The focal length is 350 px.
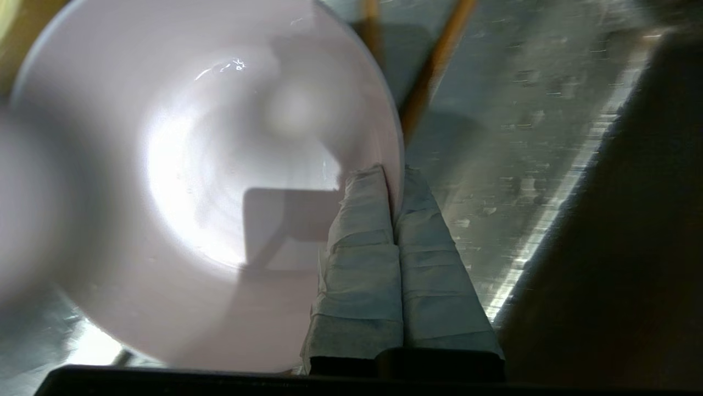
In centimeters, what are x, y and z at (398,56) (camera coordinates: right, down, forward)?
(2.0, -6.3, 15.7)

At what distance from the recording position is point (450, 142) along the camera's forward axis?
17.0cm

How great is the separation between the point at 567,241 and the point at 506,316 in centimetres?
4.8

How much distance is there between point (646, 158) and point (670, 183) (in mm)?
18

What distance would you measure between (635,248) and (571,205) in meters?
0.034

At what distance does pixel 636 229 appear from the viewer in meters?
0.151

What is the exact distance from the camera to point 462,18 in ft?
0.527

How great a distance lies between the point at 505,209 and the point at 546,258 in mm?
31

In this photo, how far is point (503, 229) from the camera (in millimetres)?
185

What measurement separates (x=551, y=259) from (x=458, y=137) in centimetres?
7.6

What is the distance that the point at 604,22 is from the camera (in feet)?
0.571

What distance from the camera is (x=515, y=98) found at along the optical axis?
174mm

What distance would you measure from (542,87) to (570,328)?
0.380ft

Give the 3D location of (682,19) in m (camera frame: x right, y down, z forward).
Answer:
(0.148, -0.081, 0.159)

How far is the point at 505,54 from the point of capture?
0.168 m

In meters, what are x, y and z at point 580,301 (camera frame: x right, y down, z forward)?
(0.102, 0.046, 0.157)

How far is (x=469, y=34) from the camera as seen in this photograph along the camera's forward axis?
0.534ft

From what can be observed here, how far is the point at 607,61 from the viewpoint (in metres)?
0.178
